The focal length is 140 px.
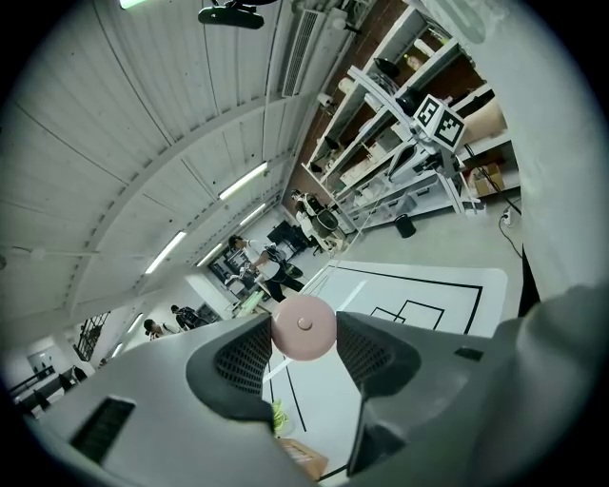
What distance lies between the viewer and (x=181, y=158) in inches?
58.52

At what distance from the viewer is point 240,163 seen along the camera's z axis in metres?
2.747

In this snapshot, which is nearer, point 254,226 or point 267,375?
point 267,375

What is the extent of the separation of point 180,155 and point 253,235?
13.100 feet

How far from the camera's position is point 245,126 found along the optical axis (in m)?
1.933

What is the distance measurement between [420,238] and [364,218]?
3.920 feet

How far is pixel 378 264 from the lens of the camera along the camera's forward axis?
49.4cm

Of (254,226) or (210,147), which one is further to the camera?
(254,226)

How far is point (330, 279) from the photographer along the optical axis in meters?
0.689

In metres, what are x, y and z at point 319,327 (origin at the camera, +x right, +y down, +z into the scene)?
(0.011, 0.057, 0.088)

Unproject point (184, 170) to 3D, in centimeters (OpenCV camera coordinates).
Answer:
(-185.1, -114.0, 172.0)

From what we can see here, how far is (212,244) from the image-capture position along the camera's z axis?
4.614 m

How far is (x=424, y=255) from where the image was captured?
131.2 centimetres

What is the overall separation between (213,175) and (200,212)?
3.762ft

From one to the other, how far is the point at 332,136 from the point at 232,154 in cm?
188.2

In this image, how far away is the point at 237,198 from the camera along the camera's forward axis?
12.824ft

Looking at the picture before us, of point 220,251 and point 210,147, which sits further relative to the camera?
point 220,251

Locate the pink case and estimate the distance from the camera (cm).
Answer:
[304, 327], 8.6 cm
